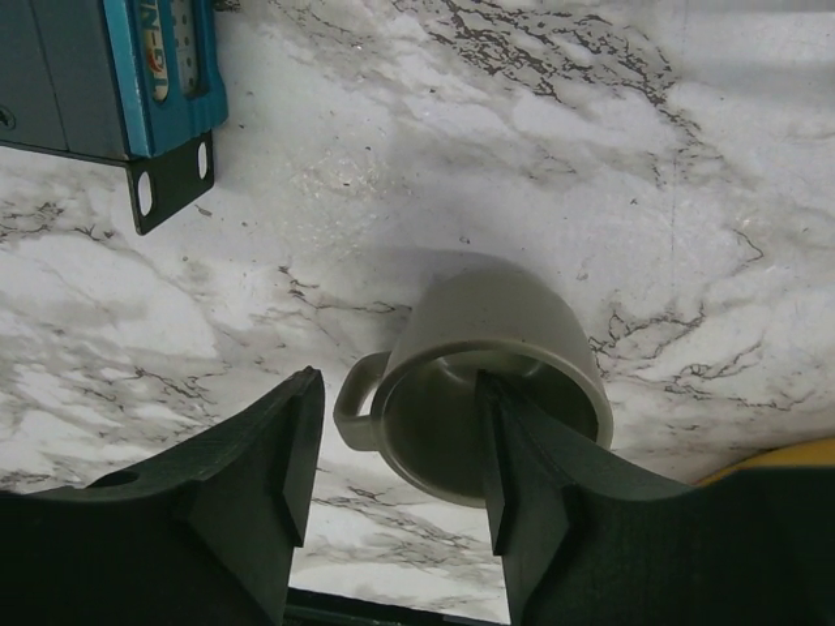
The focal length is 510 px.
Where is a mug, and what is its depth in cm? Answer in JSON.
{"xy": [493, 320], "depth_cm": 13.3}
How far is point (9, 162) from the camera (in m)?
0.175
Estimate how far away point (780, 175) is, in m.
0.146
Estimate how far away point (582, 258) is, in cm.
16.8
